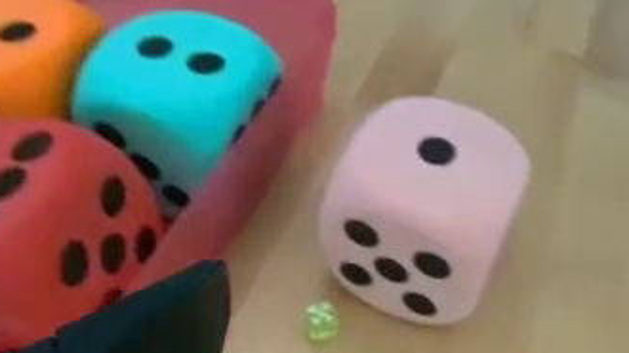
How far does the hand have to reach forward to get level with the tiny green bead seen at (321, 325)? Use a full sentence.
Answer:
In the gripper's forward direction, the gap from the tips to the tiny green bead seen at (321, 325) measures 15.4 centimetres.
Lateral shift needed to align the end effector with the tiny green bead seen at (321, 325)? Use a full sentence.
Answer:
I need to move sideways to line up with the tiny green bead seen at (321, 325), and the move is 4.3 centimetres left.
